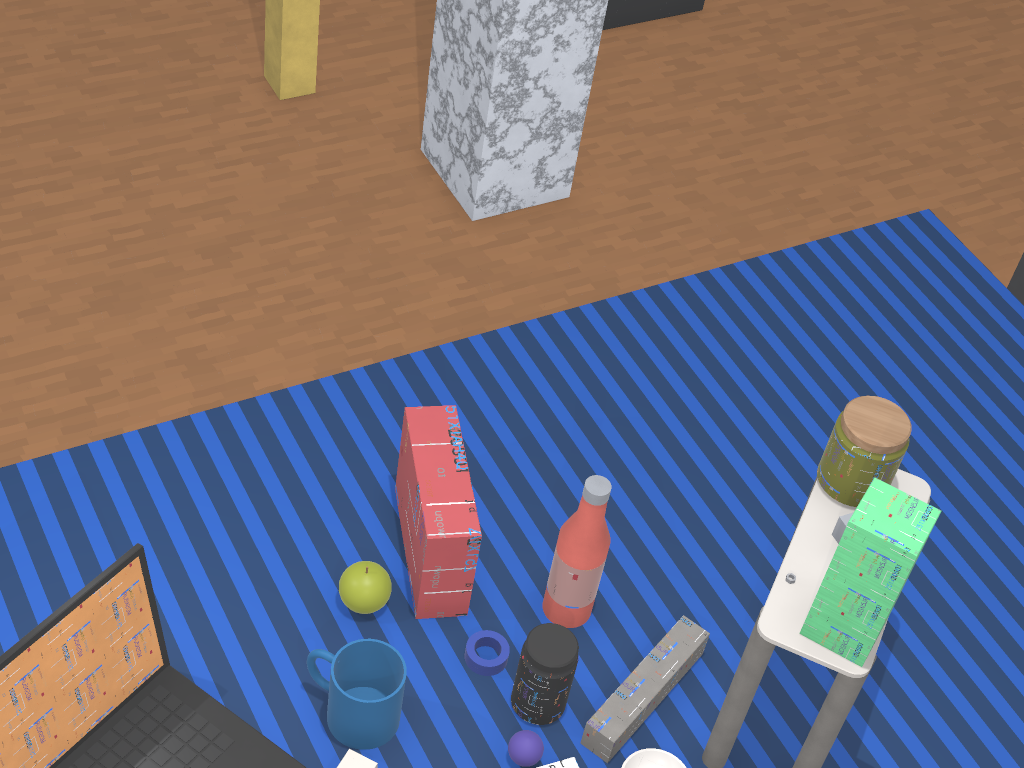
The distance of the jar located at (863, 448) from the point at (775, 668) is about 1.2 ft.
The range from the camera to the jar located at (863, 448) is 5.6 ft.
From the lens, the mug located at (362, 680) is about 6.1 ft away.
The box located at (644, 689) lies at roughly 6.1 ft from the camera.
The depth of the point at (325, 530) is 6.6 ft.
The distance from the camera to the point at (796, 286) exceeds that to the point at (435, 420) by 1.6 ft.
The point at (770, 567) sits 6.8 ft from the camera.
The camera is separated from the point at (1011, 384) by 7.7 ft.
